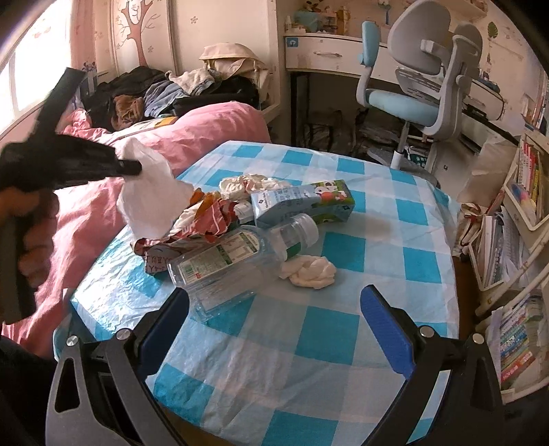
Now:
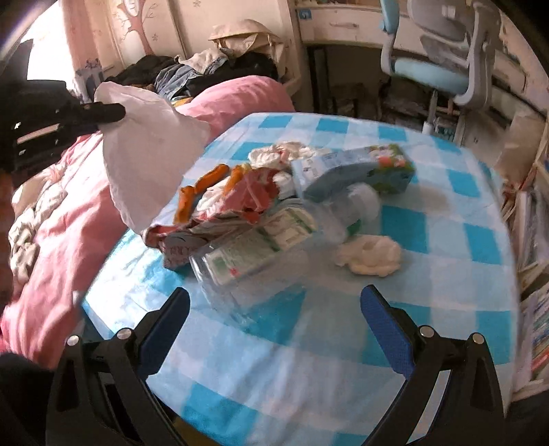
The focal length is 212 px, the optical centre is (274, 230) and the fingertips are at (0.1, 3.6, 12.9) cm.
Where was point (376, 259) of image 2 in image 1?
[312, 275]
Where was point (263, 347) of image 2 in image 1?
[219, 338]
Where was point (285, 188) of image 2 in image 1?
[245, 215]
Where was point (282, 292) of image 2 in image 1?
[237, 296]
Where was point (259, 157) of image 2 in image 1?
[227, 186]
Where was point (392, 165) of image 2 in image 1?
[333, 199]
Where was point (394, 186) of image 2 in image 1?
[337, 216]
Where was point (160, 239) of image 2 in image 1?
[145, 249]
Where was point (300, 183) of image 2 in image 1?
[255, 212]
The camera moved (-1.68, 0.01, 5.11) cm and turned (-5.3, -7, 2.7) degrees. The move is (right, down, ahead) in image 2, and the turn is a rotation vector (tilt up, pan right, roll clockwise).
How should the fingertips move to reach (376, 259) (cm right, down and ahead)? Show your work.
In image 1: (312, 275)
Lens distortion: too large to triangulate
Estimated depth: about 15.7 cm
Right of the camera: about 8.3 cm
Down from the camera: about 2.3 cm
Offset = (right, down, depth) - fingertips = (8.3, 2.3, 15.7) - (0.1, 3.6, 12.9) = (8.2, -1.3, 2.8) cm
Would closing now pinch that exact spot? no
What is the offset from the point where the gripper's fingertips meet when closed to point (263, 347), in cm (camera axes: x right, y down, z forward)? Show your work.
In image 1: (219, 338)
Lens distortion: too large to triangulate
Estimated depth: about 13.6 cm
Right of the camera: about -0.8 cm
Down from the camera: about 8.5 cm
Offset = (right, down, depth) - fingertips = (-0.8, 8.5, 13.6) - (0.1, 3.6, 12.9) = (-0.9, 4.9, 0.7) cm
Would closing now pinch that exact spot? no
